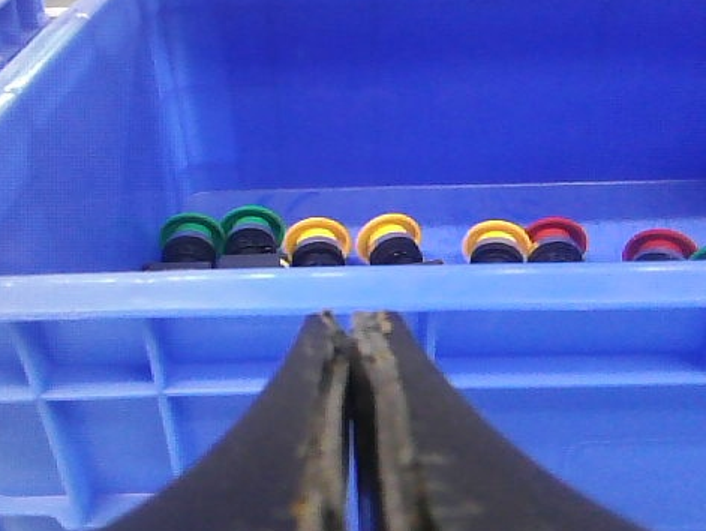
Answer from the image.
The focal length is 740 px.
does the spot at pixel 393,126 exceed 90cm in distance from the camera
No

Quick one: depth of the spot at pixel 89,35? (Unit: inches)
12.7in

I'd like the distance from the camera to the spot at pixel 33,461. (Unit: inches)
8.0in

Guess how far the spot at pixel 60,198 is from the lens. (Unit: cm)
29.0cm

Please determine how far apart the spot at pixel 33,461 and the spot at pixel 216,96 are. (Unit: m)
0.299m

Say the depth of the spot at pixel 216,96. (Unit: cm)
45.8cm

